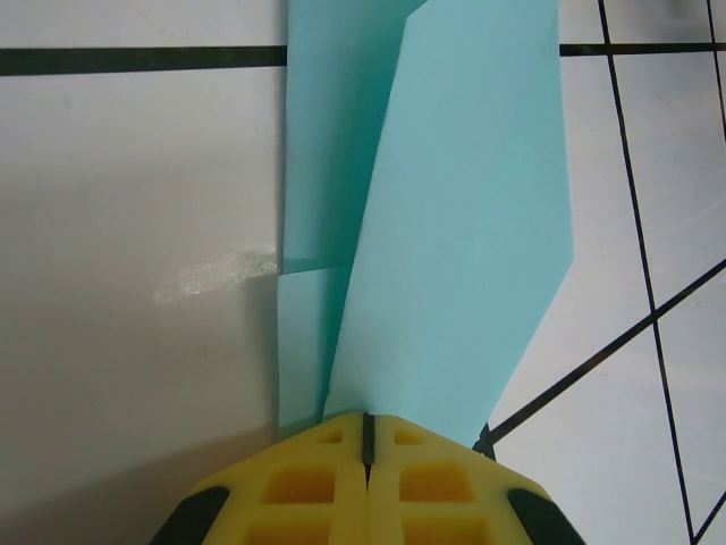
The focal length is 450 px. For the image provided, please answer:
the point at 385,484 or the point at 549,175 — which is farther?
the point at 549,175

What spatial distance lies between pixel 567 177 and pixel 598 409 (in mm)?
77

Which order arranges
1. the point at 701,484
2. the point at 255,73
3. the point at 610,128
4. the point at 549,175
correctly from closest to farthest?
the point at 255,73, the point at 549,175, the point at 610,128, the point at 701,484

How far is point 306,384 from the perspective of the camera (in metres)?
0.090

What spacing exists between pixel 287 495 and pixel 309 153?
0.063m

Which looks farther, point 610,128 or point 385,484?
point 610,128

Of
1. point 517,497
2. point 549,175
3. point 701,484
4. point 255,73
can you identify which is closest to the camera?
point 517,497

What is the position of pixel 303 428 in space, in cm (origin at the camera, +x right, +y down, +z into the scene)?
(-1.1, 3.1, 8.9)

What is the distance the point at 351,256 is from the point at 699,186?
18.7cm

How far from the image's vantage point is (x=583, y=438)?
144 mm

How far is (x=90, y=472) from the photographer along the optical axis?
70 mm

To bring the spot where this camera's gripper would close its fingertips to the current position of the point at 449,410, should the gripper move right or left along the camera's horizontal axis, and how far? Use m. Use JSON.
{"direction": "right", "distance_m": 0.020}

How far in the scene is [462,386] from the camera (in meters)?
0.112

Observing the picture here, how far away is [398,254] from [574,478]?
10.0 cm

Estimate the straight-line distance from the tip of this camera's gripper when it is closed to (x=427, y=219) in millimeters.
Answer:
49

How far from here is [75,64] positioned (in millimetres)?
70

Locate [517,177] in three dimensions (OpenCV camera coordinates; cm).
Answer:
(4.5, -2.8, 12.7)

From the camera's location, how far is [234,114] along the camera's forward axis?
3.29 inches

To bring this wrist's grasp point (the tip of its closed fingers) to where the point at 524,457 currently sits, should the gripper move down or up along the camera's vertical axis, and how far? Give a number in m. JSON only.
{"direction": "down", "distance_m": 0.018}

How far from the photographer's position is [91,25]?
7.1 cm

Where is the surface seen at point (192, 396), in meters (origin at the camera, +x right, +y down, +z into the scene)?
(-0.030, 0.021, 0.078)

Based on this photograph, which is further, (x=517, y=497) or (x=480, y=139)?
(x=480, y=139)

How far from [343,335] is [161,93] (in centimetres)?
5.5

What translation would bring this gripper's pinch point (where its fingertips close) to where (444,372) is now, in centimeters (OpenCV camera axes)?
(1.9, -1.1, 1.5)

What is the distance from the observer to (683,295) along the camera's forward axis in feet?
0.613

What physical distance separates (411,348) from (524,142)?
0.233 feet

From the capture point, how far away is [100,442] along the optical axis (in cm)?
7.1
